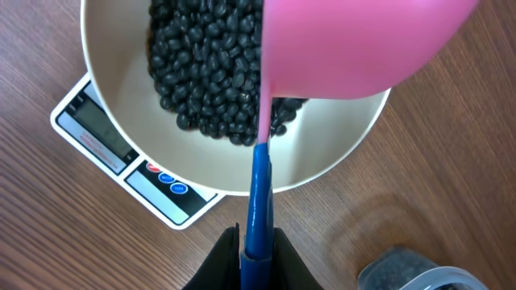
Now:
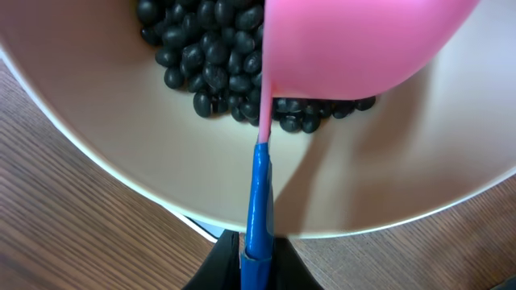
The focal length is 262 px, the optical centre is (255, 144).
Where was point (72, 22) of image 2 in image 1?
[118, 67]
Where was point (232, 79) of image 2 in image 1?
[203, 108]
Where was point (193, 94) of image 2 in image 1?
[177, 114]
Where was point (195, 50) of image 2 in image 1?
[183, 88]
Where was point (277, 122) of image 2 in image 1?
[229, 137]
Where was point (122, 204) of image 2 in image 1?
[95, 199]
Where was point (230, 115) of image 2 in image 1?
[198, 131]
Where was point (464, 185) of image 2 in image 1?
[321, 169]
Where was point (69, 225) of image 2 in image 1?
[38, 218]
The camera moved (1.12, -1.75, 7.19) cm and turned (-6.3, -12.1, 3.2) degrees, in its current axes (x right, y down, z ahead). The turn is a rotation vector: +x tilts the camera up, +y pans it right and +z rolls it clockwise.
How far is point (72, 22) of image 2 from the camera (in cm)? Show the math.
Match in image 1: (118, 67)
Lens distortion: small
Without the rotation = (118, 67) rotated by (6.3, 12.1, -3.2) degrees = (174, 49)
Disparity in x = 174 - 72 = 102 px
Pixels from centre = 174 - 255 = -81 px
Depth = (focal length * move right - pixels from centre * move ahead) / disparity = (262 * 1.12 - (-81) * 7.19) / 102 = (293.44 - (-582.39)) / 102 = 875.83 / 102 = 8.6 cm
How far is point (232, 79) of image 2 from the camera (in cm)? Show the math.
Match in image 1: (203, 108)
Lens distortion: small
Without the rotation = (203, 108) rotated by (6.3, 12.1, -3.2) degrees = (256, 80)
Disparity in x = 256 - 232 = 24 px
Pixels from centre = 256 - 255 = 1 px
Depth = (focal length * move right - pixels from centre * move ahead) / disparity = (262 * 1.12 - 1 * 7.19) / 24 = (293.44 - 7.19) / 24 = 286.25 / 24 = 11.9 cm
